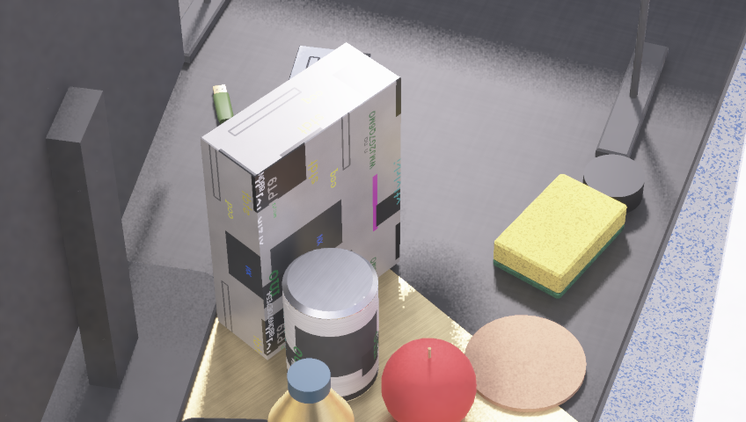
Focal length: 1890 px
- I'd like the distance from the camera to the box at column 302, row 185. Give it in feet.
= 4.7
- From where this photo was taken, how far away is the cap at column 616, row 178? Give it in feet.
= 5.4
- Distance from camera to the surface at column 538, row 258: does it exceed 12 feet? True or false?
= false
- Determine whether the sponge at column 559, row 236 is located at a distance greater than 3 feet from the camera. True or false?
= true
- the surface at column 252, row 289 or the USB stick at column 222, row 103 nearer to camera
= surface at column 252, row 289
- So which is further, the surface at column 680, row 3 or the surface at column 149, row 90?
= surface at column 680, row 3
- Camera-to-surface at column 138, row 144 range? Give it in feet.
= 5.1
